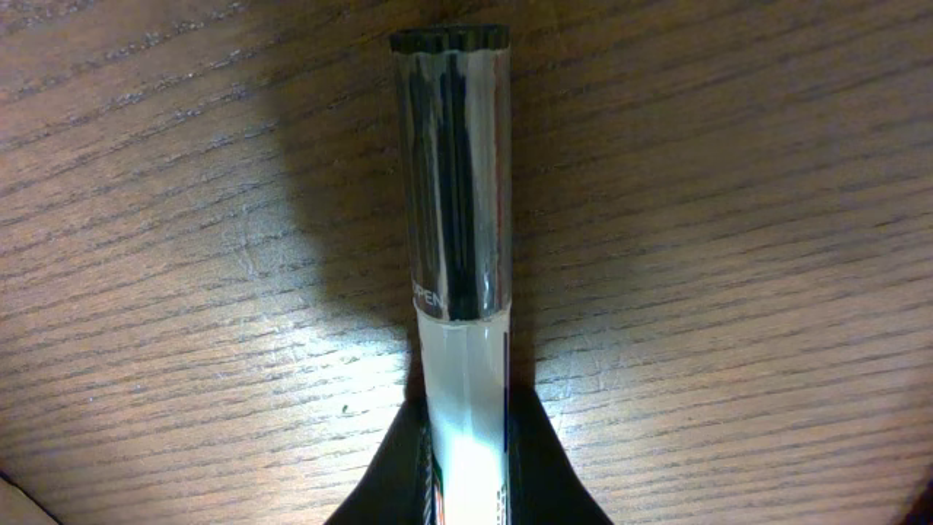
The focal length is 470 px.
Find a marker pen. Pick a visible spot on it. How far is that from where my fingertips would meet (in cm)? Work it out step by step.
Where the fingertips would meet: pixel (461, 434), depth ≈ 9.5 cm
Marker pen: pixel (452, 57), depth ≈ 5.4 cm
Ahead = object depth - fingertip depth = 5.4 - 9.5 = -4.1 cm
Right of the fingertips ≈ -0.1 cm
Down from the fingertips ≈ -5.8 cm
Distance = √(ahead² + right² + down²) = √((-4.1)² + (-0.1)² + (-5.8)²) = 7.1 cm
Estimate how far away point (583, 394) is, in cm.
9.5
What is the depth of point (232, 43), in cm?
6.5
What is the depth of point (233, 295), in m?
0.085
